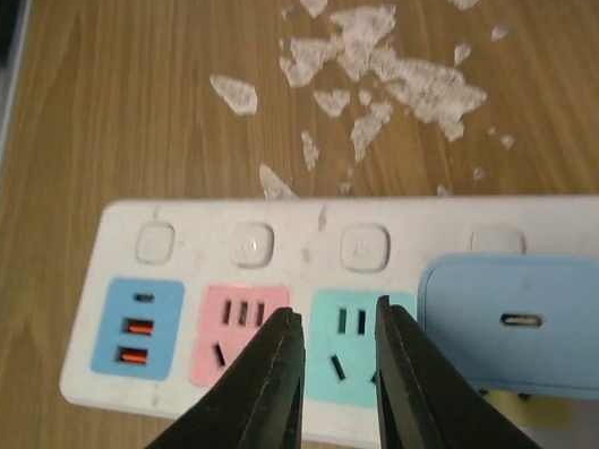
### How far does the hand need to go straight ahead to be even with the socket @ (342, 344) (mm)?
The socket @ (342, 344) is 31 mm ahead.

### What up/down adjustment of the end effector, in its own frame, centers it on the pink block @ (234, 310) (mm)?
Shift 37 mm down.

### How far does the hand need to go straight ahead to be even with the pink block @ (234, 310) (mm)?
The pink block @ (234, 310) is 46 mm ahead.

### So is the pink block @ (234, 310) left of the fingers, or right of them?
Should be left.

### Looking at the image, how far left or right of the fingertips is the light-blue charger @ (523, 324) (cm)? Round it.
From here, 4 cm to the right.

